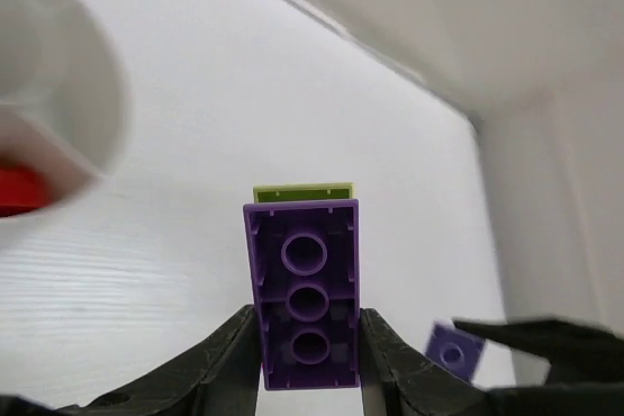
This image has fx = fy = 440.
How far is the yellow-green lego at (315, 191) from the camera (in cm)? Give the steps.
Actual size ≈ 3.1 cm
Edge pixels: (253, 194), (353, 190)
Size in pixels = √((353 − 253)² + (194 − 190)²) = 100 px
Distance = focal length × actual size / size in pixels = 440 × 3.1 / 100 = 13.6 cm
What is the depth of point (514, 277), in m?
0.89
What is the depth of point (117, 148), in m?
0.24
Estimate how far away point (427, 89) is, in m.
0.76
